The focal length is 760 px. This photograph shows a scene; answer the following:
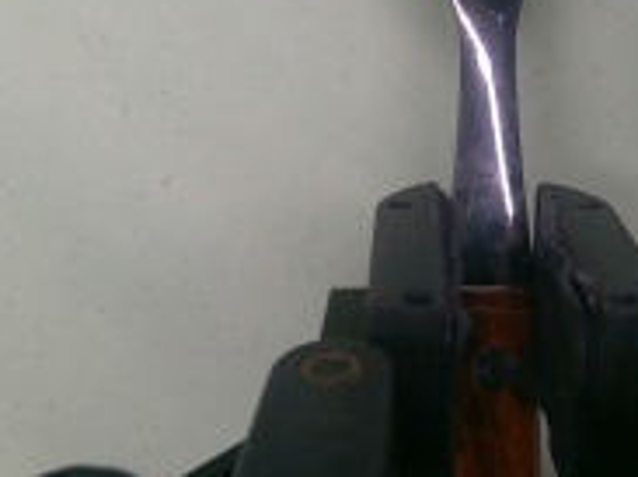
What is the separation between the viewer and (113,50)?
0.454 feet

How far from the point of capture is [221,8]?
0.437 feet

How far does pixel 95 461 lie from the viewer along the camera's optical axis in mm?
145

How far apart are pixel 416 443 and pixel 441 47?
0.073 metres

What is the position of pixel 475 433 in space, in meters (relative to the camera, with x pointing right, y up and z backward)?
(0.019, -0.023, -0.088)

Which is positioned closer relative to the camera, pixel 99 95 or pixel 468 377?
pixel 468 377

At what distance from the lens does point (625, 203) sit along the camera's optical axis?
0.393ft

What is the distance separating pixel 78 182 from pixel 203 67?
31 millimetres

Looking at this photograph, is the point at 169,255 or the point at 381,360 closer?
the point at 381,360

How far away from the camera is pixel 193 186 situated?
0.449ft

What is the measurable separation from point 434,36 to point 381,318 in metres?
0.067

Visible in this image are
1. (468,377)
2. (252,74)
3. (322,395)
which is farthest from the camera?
(252,74)

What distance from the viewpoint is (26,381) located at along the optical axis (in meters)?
0.147

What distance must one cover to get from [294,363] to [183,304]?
0.069 m

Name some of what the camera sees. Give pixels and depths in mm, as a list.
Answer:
- tray (36, 47): 142 mm
- fork (486, 81): 95 mm

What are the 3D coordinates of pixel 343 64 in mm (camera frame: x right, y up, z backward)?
(4, 30, -129)

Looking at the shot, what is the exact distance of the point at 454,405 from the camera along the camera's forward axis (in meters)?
0.080

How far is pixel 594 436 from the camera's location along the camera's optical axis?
0.242ft
